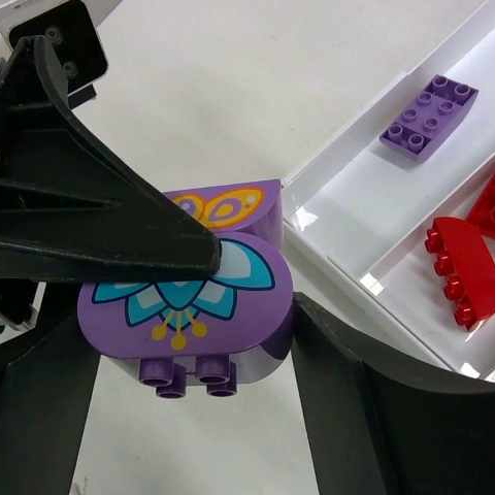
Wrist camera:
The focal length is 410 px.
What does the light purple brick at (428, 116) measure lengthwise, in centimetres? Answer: about 6.3 cm
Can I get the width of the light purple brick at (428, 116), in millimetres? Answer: about 35 mm
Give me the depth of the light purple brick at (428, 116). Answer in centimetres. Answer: about 27.7 cm
